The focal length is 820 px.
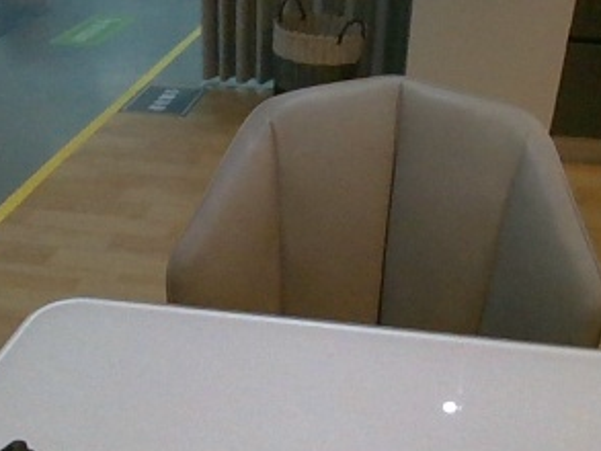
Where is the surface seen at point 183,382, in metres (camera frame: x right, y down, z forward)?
(-0.105, 0.141, 0.728)

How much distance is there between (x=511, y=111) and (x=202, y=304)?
398 millimetres

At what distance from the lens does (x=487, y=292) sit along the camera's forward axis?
91.1 cm

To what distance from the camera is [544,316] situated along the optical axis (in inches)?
34.13

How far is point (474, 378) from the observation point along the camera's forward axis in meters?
0.744

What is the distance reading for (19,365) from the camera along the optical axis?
745 millimetres

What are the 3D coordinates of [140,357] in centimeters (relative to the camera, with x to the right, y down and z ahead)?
(-15.1, 12.5, 76.3)

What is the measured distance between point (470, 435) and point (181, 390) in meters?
0.252

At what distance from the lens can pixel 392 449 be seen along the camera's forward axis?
2.112 feet

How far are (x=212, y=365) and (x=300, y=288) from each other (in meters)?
0.209

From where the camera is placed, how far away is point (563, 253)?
85.8 cm

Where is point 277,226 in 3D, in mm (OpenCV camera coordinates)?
(-25, 2, 927)

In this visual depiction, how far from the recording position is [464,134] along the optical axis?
0.901m

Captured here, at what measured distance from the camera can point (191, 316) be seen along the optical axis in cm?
84.1

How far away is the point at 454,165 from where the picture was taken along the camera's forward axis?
0.902 meters
